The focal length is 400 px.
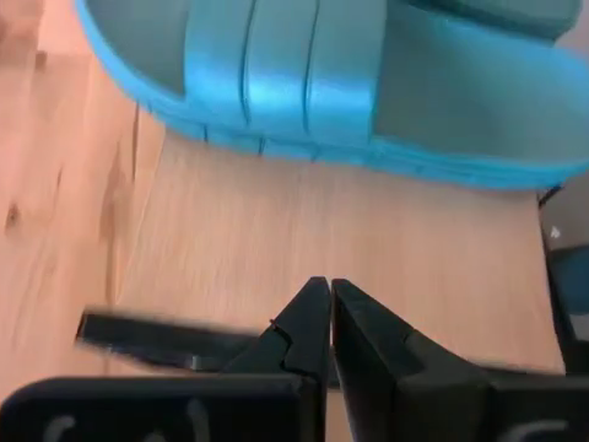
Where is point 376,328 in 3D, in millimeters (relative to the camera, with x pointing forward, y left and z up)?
(74, -15, -20)

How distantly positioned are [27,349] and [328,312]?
10.68 inches

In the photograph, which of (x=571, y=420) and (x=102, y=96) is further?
(x=102, y=96)

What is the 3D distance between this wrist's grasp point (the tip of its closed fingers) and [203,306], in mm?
210

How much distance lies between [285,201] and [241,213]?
40 millimetres

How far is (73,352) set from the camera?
27.0 centimetres

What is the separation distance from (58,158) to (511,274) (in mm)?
404

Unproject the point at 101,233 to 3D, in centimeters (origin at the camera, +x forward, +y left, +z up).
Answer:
(30.2, 14.8, -1.0)

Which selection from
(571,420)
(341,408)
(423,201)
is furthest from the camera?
(423,201)

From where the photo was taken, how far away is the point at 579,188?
1510 millimetres

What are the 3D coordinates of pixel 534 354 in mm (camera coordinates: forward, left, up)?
(339, -207, -115)

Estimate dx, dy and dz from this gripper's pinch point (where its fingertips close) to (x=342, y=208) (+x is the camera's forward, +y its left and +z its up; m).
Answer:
(0.244, -0.033, 0.032)

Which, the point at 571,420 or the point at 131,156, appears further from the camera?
the point at 131,156

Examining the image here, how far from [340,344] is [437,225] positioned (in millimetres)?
305

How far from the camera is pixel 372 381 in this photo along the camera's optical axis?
0.224ft

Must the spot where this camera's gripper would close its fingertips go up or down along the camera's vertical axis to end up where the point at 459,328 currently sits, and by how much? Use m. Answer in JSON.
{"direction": "down", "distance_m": 0.071}

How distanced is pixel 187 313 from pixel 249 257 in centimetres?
6.4

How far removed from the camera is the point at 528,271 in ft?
1.21

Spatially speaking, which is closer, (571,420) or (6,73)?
(571,420)

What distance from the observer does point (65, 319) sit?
0.907 ft

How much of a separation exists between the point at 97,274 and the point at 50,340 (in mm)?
53

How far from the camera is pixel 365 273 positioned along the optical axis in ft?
1.10

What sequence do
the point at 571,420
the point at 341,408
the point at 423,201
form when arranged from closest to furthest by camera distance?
the point at 571,420 < the point at 341,408 < the point at 423,201

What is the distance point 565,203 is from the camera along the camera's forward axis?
4.816ft

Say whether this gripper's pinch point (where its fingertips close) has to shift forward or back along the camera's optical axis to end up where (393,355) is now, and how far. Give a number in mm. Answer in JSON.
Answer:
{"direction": "back", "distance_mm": 46}

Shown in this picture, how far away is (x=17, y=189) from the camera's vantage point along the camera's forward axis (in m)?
0.30

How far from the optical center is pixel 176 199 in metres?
0.32
